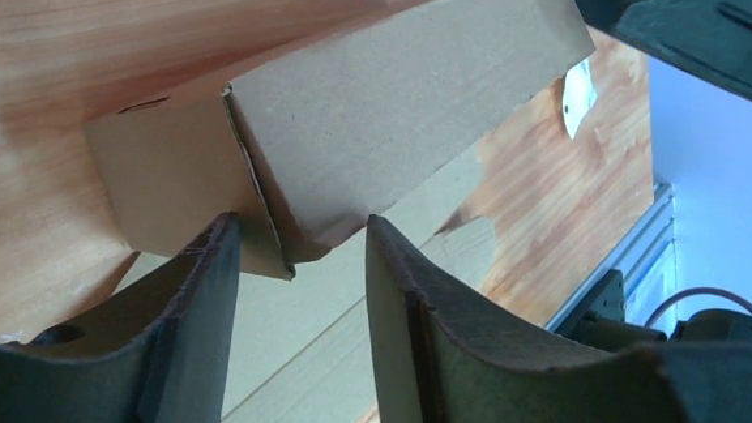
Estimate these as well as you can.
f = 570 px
Report the distance the cardboard at [371, 101] lies ahead of the fingertips along the gripper's heading.
0.031 metres more.
Is the cardboard at [371, 101] on the gripper's right or left side?
The answer is right.
